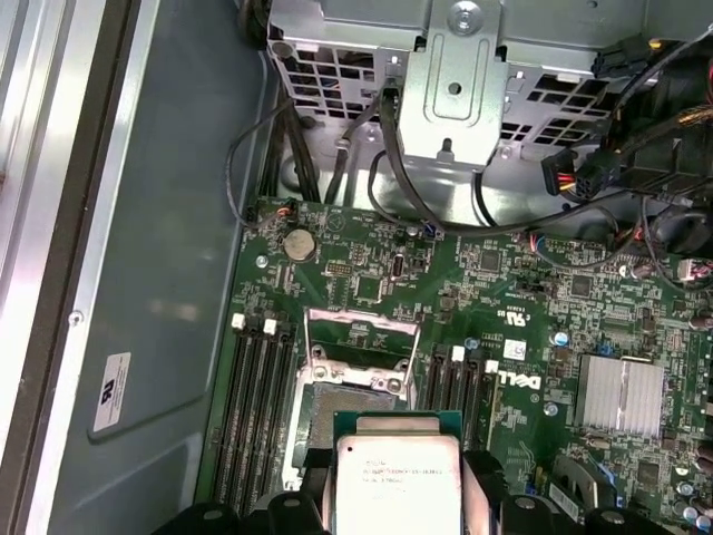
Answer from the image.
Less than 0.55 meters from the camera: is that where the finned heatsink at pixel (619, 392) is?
yep

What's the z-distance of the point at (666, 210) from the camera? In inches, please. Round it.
10 inches

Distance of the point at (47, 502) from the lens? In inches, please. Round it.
5 inches

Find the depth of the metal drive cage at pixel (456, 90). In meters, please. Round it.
0.21 meters

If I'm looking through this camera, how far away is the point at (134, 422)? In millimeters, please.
198 millimeters

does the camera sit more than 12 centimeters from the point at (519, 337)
yep

